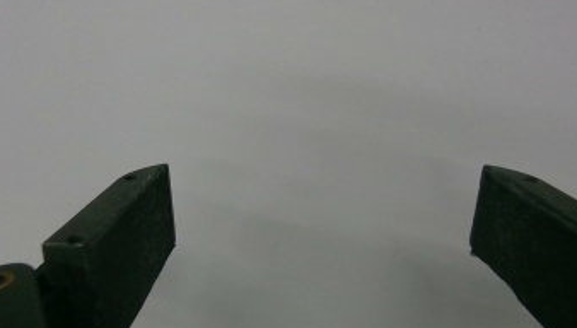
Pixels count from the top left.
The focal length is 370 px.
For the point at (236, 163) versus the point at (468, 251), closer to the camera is the point at (468, 251).
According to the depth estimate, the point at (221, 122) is 15.0 cm from the camera.
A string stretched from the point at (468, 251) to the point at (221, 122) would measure 10.1 cm.
